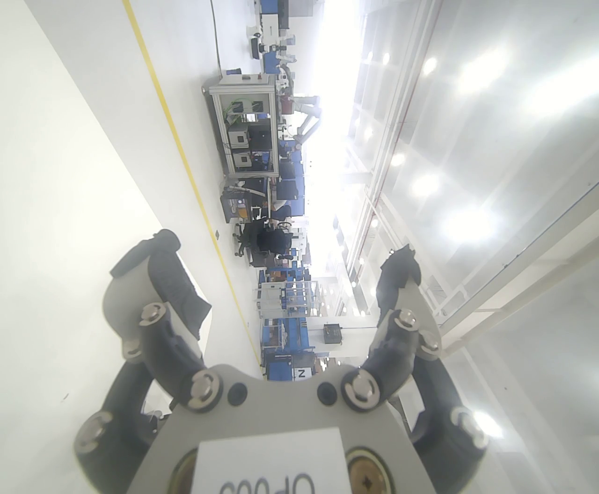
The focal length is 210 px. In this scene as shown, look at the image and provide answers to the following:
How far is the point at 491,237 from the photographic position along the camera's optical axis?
3381 millimetres

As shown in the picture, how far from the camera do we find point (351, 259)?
692.9 centimetres

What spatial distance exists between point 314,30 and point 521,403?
8324mm

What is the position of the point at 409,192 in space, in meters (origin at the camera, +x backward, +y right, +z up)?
(-4.857, 2.822, 1.241)

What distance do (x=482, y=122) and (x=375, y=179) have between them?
255.2cm

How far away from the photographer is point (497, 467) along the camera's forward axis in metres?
3.514

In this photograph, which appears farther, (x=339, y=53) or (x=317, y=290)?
(x=317, y=290)

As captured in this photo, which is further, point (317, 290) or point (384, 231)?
point (317, 290)

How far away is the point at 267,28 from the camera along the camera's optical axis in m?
4.288

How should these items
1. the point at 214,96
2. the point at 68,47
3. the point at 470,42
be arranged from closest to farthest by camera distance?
the point at 68,47
the point at 214,96
the point at 470,42

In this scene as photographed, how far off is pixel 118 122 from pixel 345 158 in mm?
5525

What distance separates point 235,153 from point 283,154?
0.851 meters

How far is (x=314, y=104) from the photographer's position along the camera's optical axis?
11.038ft

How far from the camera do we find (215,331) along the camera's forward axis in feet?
9.120

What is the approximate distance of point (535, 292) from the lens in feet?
11.174

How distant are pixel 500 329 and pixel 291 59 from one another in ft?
23.266

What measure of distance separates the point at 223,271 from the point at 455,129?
458.5cm

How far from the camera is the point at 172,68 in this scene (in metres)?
1.972

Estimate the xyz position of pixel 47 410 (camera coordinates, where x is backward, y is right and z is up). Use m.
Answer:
(-0.288, -0.332, -0.228)

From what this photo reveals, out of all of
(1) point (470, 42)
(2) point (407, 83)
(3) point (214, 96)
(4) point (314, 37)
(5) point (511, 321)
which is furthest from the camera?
(4) point (314, 37)

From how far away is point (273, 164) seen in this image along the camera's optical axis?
343.2 cm

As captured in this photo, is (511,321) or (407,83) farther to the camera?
(407,83)

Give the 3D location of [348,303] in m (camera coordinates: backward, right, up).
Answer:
(-7.187, 2.100, -2.002)
